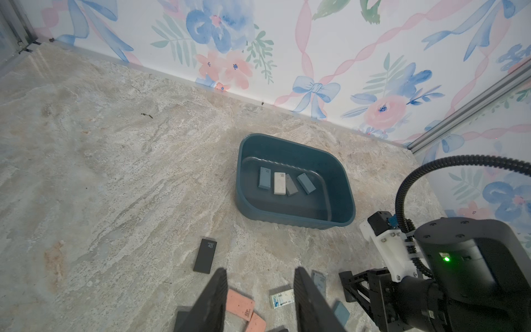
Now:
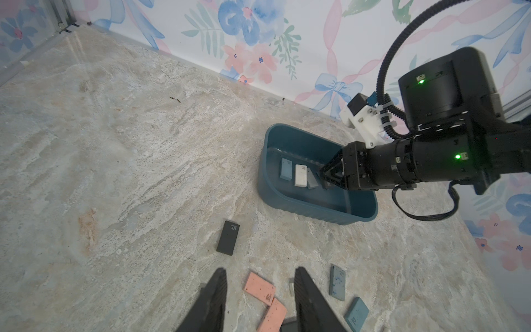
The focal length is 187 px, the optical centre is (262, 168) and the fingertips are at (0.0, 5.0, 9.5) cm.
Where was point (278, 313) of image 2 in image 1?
[257, 328]
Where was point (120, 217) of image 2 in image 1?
[90, 247]
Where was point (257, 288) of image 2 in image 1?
[235, 305]
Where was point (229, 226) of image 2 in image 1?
[206, 244]
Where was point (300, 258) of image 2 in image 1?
[280, 268]
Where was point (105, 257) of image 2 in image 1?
[74, 291]
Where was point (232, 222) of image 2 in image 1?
[208, 239]
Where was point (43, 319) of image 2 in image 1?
out of view
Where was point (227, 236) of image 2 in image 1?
[203, 255]
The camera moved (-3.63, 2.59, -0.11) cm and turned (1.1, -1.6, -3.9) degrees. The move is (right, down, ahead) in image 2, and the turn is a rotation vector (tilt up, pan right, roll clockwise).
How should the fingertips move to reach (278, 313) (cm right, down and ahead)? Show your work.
Match in image 1: (257, 328)
Lens distortion: small
Without the rotation = (257, 328) rotated by (-1.1, 1.6, 3.9) degrees = (251, 334)
Disparity in x = 251 - 278 = -27 px
Pixels from centre = 251 - 262 = -11 px
Depth = (focal length * move right - pixels from centre * move ahead) / disparity = (187 * (-3.63) - (-11) * (-0.11)) / (-27) = (-678.81 - 1.21) / (-27) = -680.02 / (-27) = 25.2 cm
Right of the camera ≈ 2.2 cm
Down from the camera ≈ 18.4 cm
From the fingertips = (right, down, depth) - fingertips = (2.2, 18.4, 25.2) - (0.0, 5.0, 9.5) = (2.2, 13.4, 15.7) cm
If I closed now, would that point be between the fingertips? no
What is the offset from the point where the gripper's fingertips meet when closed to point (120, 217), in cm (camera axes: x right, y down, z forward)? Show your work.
Match in image 1: (90, 247)
Lens distortion: small
Without the rotation = (90, 247) rotated by (-1.1, 1.6, 3.9) degrees = (93, 238)
Disparity in x = 93 - 120 = -27 px
Pixels from centre = 93 - 262 = -169 px
Depth = (focal length * move right - pixels from centre * move ahead) / disparity = (187 * (-3.63) - (-169) * (-0.11)) / (-27) = (-678.81 - 18.59) / (-27) = -697.4 / (-27) = 25.8 cm
Right of the camera ≈ -19.6 cm
Down from the camera ≈ 6.4 cm
From the fingertips = (right, down, depth) - fingertips = (-19.6, 6.4, 25.8) - (0.0, 5.0, 9.5) = (-19.6, 1.4, 16.3) cm
If I closed now, would that point be between the fingertips? no
